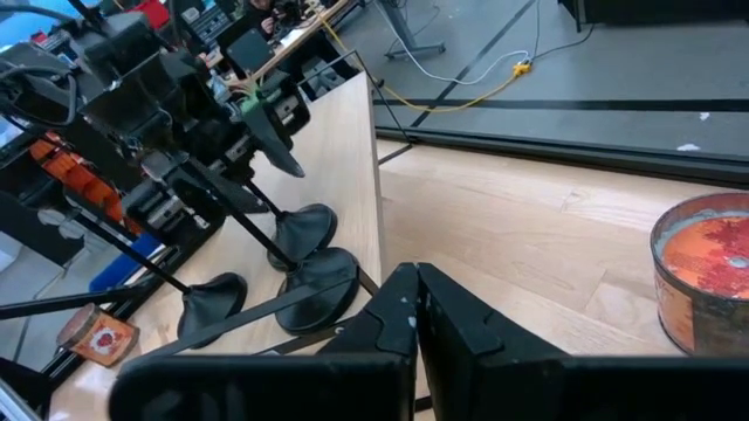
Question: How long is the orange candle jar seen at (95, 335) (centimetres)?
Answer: 10.4 cm

